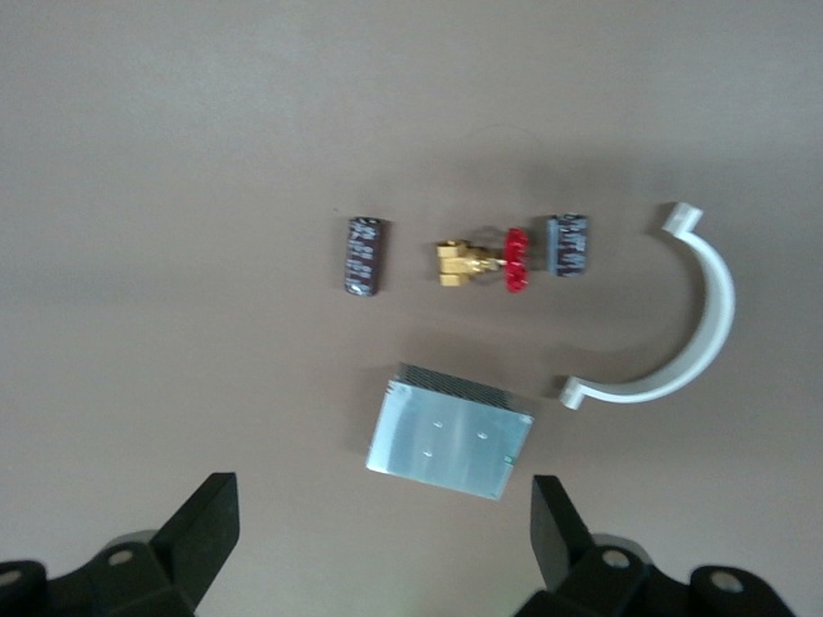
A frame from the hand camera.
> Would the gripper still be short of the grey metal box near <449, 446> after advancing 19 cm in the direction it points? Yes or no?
yes
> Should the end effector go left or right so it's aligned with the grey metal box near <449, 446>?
right
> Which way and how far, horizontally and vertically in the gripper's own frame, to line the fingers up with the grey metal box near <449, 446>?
4.1 cm right; 8.4 cm down
